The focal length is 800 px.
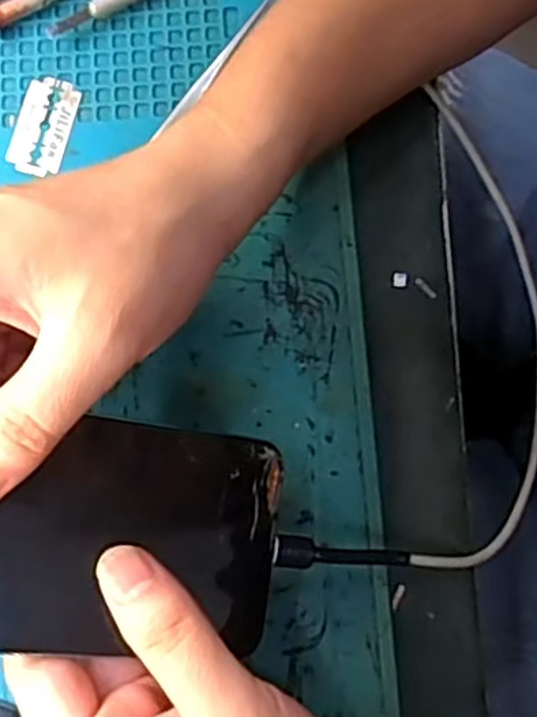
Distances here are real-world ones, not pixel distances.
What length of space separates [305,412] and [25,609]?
12.9 cm

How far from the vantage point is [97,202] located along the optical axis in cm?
22.4

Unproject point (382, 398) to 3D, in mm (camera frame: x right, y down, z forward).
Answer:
(44, 15, 319)

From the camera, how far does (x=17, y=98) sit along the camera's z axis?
329 millimetres

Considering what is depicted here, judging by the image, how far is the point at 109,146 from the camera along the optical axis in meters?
0.328

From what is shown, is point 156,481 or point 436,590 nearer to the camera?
point 156,481

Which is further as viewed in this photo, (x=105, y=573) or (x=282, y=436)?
(x=282, y=436)

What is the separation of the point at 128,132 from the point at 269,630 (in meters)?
0.206

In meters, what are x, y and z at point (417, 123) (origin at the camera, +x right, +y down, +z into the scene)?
(0.061, -0.096, 0.328)

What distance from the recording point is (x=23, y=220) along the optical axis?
21.6 cm

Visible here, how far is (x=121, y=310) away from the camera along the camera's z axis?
21.7 centimetres

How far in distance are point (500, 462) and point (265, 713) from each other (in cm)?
39.8

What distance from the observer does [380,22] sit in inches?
10.52

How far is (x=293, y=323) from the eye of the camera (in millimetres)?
321

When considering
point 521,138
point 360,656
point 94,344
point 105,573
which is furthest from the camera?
point 521,138

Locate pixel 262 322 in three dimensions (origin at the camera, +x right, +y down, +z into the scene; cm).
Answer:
(-0.3, -1.5, 32.0)

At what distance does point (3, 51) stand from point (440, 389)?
0.757ft

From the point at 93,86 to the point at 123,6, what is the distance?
3.6cm

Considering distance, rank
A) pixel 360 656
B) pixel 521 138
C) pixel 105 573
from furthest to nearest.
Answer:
pixel 521 138 > pixel 360 656 > pixel 105 573

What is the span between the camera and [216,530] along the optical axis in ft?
0.871

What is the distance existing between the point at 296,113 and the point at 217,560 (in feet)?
0.478

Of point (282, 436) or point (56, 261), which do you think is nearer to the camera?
point (56, 261)

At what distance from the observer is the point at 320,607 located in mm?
308
